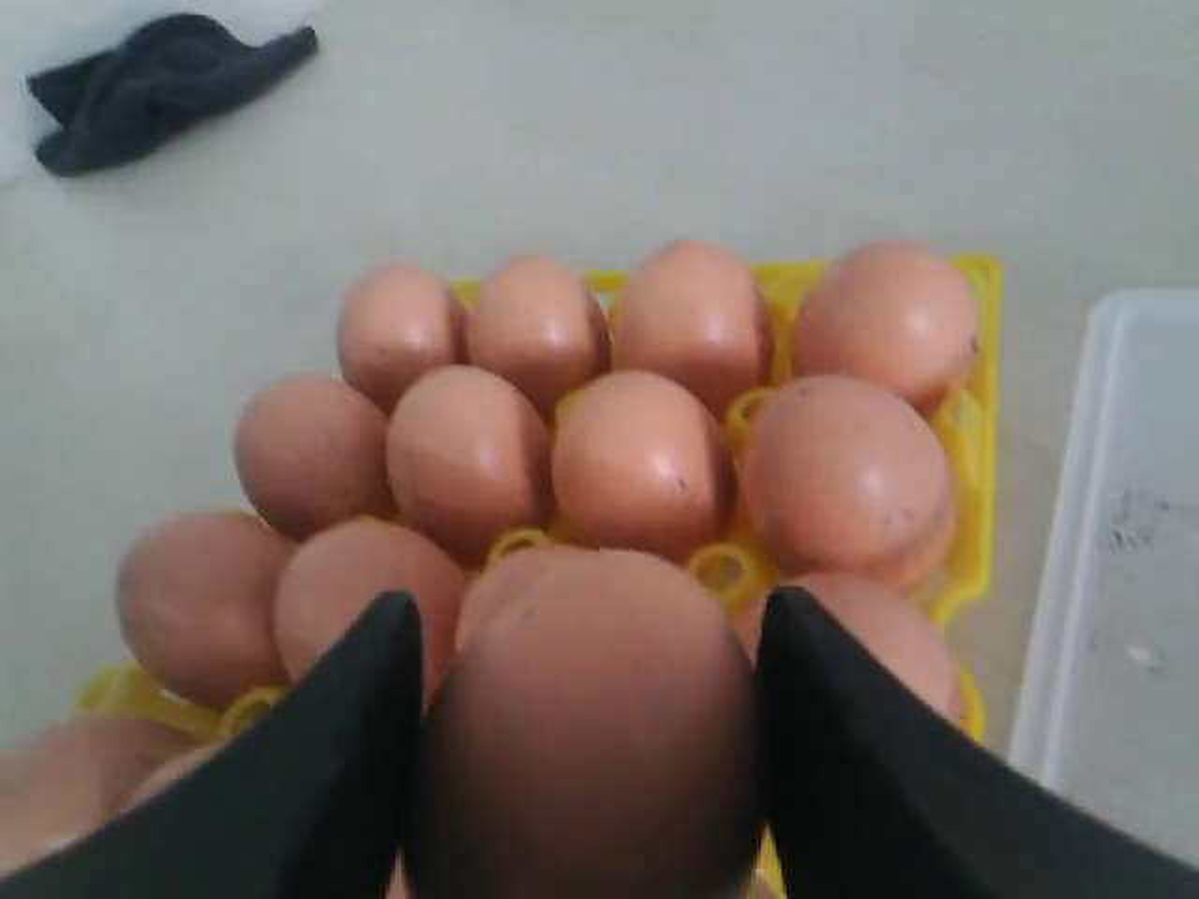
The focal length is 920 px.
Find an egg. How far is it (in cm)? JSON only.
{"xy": [591, 750], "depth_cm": 9.7}
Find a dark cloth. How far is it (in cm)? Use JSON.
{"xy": [160, 75], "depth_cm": 63.8}
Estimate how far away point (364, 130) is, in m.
0.565
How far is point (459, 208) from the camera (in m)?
0.456
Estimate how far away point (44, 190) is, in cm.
65.8
